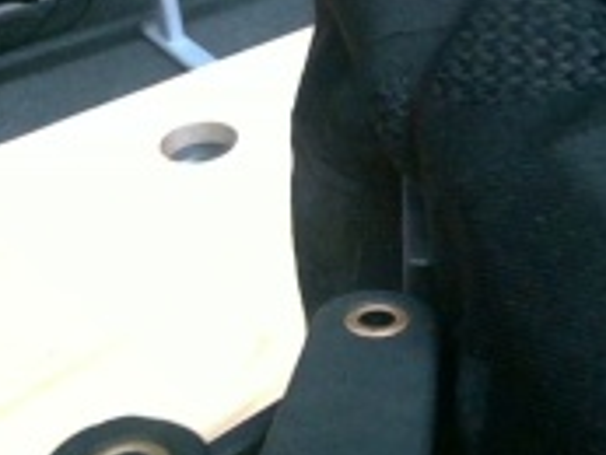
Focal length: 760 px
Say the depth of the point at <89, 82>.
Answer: 185.8cm
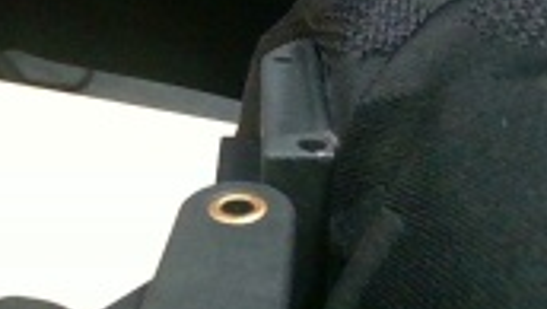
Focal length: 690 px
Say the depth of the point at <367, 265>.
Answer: 7.5cm
